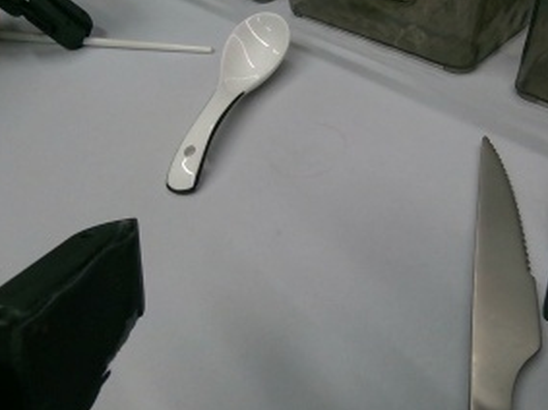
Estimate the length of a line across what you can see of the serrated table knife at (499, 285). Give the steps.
True size ~ 2.0 cm
Endpoints: (473, 285), (535, 287)
Apparent size = sqrt((535 - 473)**2 + (287 - 285)**2) = 62 px
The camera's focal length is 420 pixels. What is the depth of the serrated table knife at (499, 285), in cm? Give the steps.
Distance from the camera = focal length * true size / apparent size = 420 * 2.0 / 62 = 13.5 cm
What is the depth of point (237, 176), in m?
0.206
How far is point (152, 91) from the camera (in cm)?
27.1
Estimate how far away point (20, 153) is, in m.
0.251
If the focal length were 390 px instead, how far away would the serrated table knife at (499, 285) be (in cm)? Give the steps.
Distance from the camera = focal length * true size / apparent size = 390 * 2.0 / 62 = 12.6 cm
